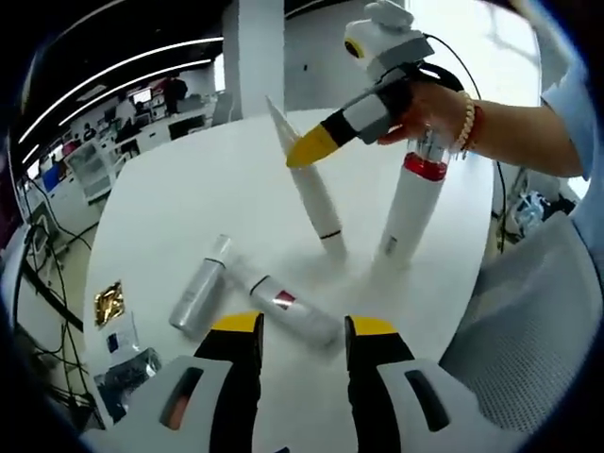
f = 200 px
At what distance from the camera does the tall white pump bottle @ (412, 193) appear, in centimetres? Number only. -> 16.2
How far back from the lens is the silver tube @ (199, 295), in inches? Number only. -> 6.3
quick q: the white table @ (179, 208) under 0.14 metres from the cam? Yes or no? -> no
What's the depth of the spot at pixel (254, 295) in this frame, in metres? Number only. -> 0.168
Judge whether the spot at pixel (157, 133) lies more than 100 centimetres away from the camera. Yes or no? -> yes
